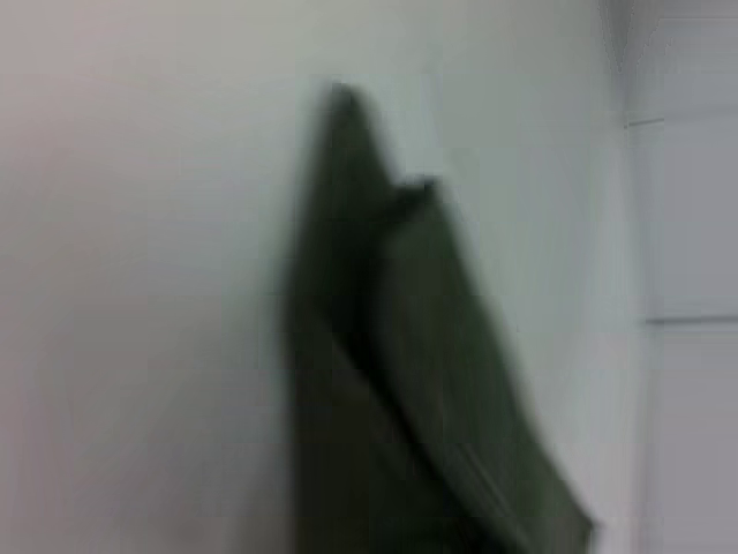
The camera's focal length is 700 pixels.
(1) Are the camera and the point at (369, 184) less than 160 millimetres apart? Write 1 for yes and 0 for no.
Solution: 0
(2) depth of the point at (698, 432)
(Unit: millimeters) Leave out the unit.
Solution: 999
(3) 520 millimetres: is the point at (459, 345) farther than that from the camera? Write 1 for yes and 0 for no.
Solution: 0
